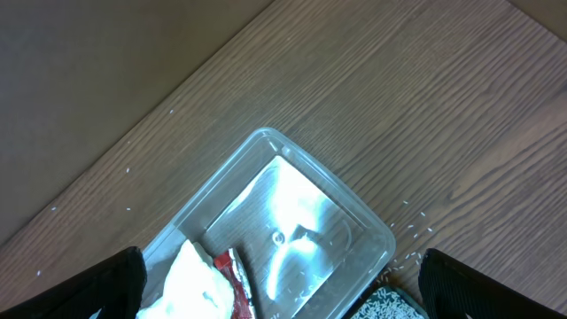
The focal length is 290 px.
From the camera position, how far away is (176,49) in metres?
0.377

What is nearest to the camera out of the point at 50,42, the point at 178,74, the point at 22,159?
the point at 50,42

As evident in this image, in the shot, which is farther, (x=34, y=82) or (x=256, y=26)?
(x=256, y=26)

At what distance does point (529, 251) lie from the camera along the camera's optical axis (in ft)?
1.104

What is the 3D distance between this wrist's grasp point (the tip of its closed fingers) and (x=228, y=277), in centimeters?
28.7

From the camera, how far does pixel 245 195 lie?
1.297 feet

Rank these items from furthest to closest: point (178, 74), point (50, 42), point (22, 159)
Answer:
point (178, 74)
point (22, 159)
point (50, 42)

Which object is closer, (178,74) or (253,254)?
(253,254)

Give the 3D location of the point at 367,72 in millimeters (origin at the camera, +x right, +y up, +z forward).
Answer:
(120, 120, 399)

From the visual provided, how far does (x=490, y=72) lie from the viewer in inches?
14.84

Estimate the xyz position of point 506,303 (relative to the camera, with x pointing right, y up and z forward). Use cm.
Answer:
(4.8, -3.1, 6.0)

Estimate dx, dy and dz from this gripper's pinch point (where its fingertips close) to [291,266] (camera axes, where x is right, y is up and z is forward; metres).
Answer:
(0.013, -0.105, 0.277)

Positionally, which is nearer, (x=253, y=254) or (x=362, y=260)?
(x=362, y=260)

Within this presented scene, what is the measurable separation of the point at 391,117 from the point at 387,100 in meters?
0.024

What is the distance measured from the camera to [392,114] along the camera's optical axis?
15.15 inches

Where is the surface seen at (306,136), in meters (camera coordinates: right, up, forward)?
(0.036, 0.031, 0.396)

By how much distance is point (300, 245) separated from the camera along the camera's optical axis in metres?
0.374

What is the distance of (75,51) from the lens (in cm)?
28.4

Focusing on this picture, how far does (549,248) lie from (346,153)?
0.848ft

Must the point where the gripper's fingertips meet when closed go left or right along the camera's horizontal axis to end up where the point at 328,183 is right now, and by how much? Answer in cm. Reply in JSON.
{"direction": "right", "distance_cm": 6.1}

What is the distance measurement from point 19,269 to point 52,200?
0.111 meters

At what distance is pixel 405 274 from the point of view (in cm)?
35.1

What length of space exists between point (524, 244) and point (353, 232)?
198 mm

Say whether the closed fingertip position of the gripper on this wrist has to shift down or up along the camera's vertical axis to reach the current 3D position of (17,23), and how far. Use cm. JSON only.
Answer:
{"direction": "up", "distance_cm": 14.4}

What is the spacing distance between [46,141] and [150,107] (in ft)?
0.437

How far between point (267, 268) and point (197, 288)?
9.1 centimetres

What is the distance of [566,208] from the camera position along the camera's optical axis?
33.9 centimetres
